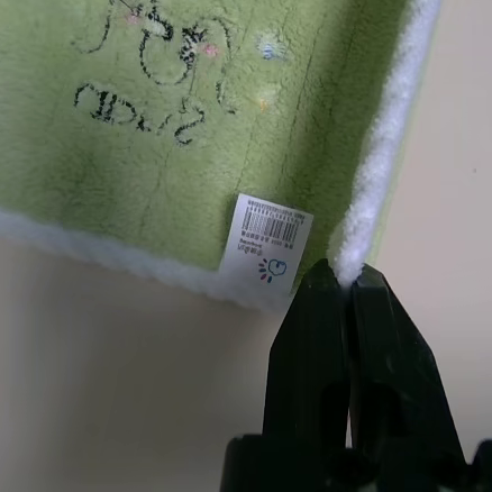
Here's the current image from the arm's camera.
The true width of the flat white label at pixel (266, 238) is 23mm.
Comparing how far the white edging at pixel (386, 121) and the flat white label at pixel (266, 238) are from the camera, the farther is the flat white label.
